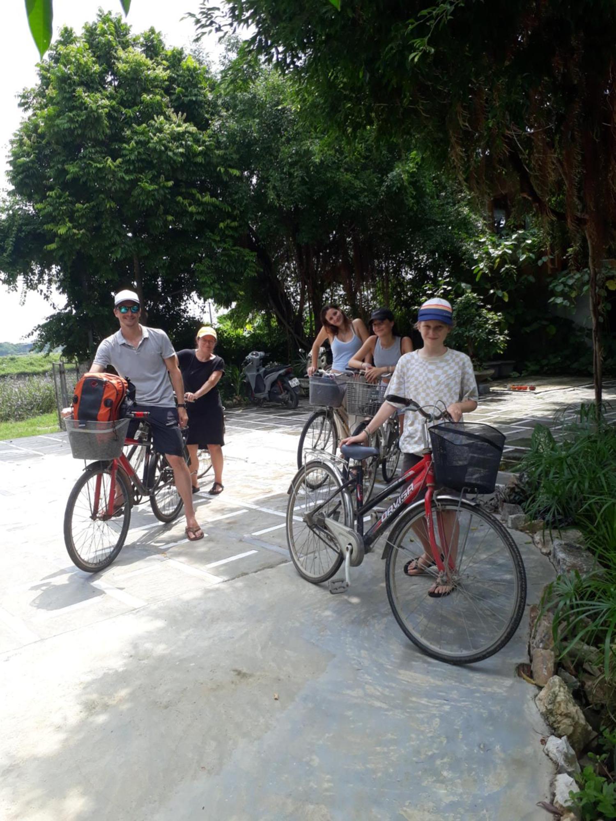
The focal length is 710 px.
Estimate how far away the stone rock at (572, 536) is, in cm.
405.9
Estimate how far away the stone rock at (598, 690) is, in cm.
280.5
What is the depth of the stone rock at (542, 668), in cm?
305.5
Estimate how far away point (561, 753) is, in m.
2.516
